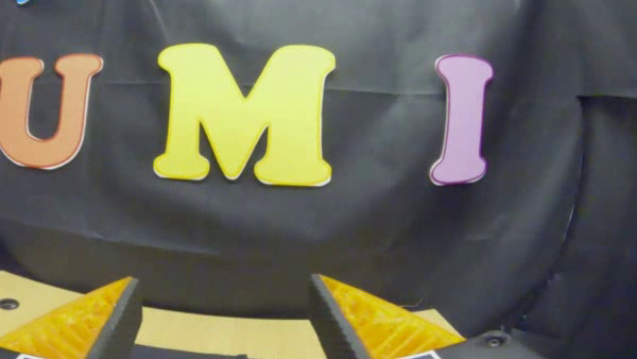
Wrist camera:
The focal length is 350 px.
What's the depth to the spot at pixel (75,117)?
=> 62.3 cm
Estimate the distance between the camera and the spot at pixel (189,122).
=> 67.1 cm
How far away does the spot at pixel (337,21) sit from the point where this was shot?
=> 69.6 cm
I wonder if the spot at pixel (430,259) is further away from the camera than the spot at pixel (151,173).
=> yes
